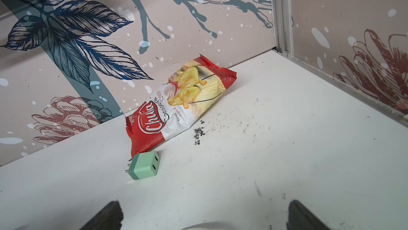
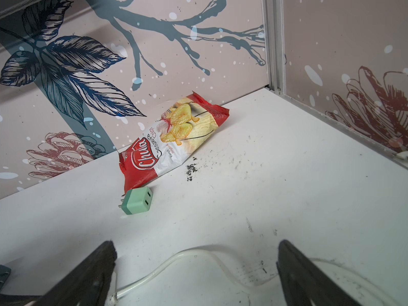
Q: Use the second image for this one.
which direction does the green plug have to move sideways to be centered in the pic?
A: Right.
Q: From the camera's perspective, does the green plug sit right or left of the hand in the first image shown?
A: Left.
